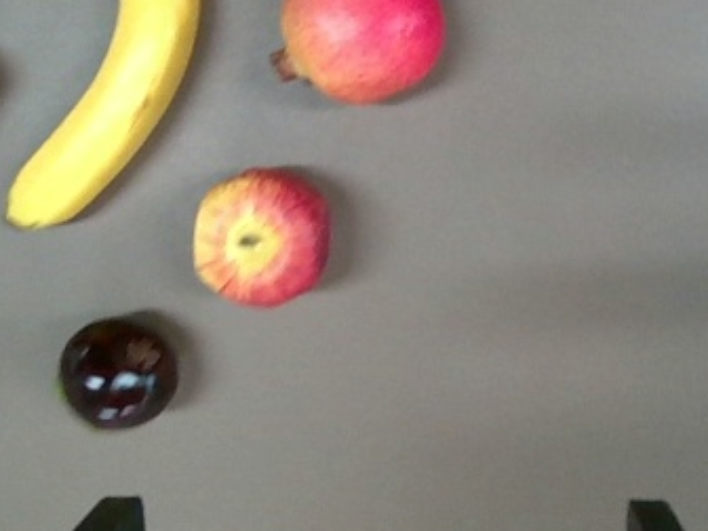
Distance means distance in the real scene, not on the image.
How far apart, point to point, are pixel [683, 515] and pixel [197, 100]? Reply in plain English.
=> The 3D distance between pixel [683, 515] and pixel [197, 100] comes to 37.0 cm.
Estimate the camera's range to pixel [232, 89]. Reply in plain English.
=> The distance from the camera to pixel [232, 89] is 45.4 cm.
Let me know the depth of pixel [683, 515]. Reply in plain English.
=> Pixel [683, 515] is at a depth of 47.2 cm.
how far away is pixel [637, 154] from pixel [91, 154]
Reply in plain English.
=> Taking depth into account, pixel [91, 154] and pixel [637, 154] are 29.0 cm apart.
